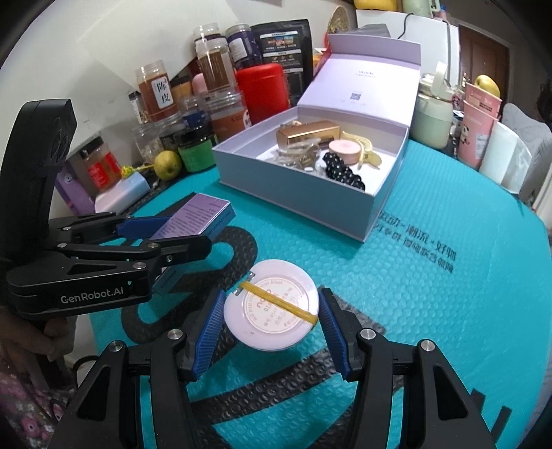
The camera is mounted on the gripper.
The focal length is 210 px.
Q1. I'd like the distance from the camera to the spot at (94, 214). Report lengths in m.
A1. approximately 0.141 m

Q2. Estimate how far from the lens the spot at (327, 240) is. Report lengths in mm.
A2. approximately 209 mm

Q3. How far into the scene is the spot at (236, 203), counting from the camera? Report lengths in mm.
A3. approximately 268 mm

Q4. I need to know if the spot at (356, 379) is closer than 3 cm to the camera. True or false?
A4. false

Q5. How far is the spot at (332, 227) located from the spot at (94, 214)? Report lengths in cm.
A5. approximately 23.5 cm

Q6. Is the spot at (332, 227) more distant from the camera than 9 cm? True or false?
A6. true

